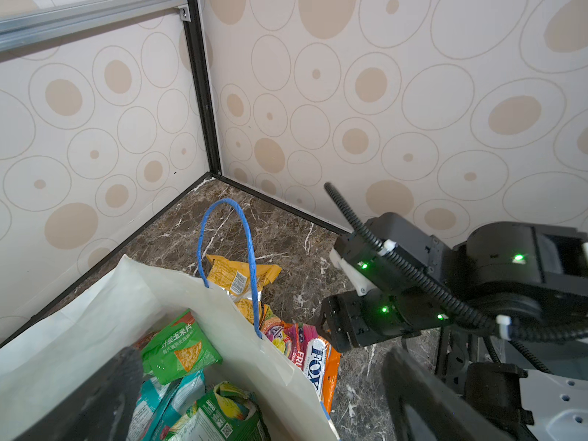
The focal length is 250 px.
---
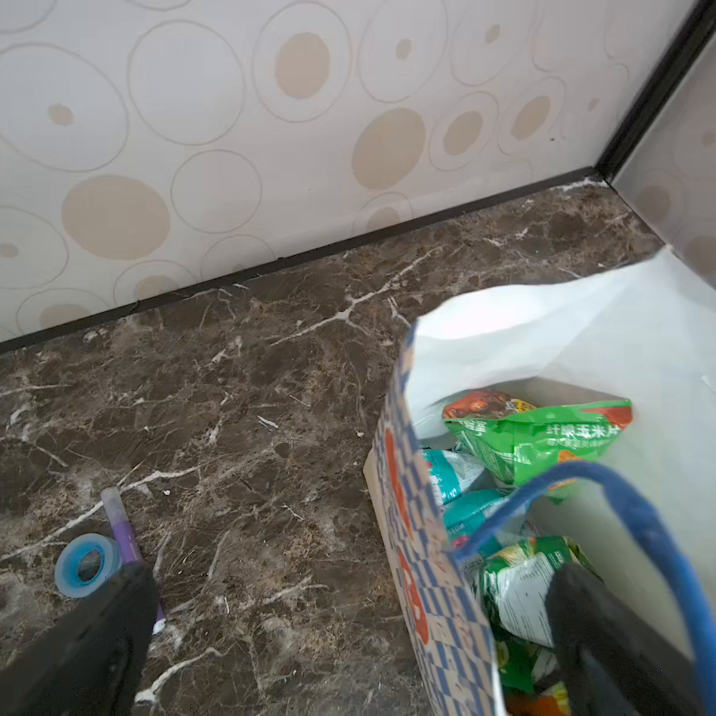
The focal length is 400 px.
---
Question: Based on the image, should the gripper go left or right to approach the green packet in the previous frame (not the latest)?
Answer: left

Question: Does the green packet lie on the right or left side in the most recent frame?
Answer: right

